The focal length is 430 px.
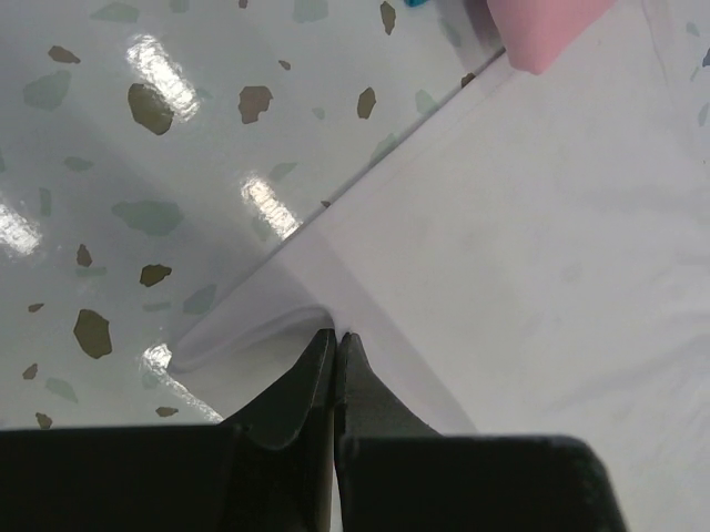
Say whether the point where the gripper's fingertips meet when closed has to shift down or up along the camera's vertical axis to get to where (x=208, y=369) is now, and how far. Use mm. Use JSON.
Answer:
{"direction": "down", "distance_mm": 20}

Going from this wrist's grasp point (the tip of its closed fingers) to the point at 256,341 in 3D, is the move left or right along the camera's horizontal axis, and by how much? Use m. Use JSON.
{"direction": "left", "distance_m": 0.041}

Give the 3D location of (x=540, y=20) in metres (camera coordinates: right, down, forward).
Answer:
(0.071, -0.099, 0.171)

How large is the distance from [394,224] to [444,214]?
1.15 inches

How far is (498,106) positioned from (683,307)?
0.778 feet

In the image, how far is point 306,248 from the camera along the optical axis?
199mm

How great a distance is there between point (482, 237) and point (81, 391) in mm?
202

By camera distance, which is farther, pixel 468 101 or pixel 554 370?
pixel 554 370

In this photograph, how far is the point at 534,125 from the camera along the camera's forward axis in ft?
0.769

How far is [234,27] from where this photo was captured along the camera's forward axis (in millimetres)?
167

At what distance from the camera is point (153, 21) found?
6.14 inches

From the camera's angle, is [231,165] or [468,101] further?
[468,101]

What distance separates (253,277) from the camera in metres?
0.192

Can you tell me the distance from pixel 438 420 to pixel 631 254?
17.4cm

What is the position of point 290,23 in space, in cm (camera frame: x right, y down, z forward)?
(-2.9, -10.0, 17.4)

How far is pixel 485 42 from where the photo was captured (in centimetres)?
21.1

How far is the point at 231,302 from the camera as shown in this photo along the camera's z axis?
0.190 meters

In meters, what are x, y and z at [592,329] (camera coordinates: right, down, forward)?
(0.157, 0.041, 0.292)

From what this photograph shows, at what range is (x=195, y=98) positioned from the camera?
16.7 cm

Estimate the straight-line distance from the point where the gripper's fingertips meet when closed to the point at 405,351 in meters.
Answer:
0.094

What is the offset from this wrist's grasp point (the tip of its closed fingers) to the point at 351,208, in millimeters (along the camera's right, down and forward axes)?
(3, -53, 54)

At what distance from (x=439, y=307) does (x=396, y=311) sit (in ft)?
0.087

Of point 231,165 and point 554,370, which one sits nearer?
point 231,165

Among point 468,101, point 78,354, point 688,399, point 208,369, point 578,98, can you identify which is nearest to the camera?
point 78,354

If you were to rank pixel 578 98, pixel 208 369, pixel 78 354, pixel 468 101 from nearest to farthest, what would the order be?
pixel 78 354, pixel 208 369, pixel 468 101, pixel 578 98

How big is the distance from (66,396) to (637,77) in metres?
0.341

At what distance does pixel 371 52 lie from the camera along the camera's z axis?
0.190 metres
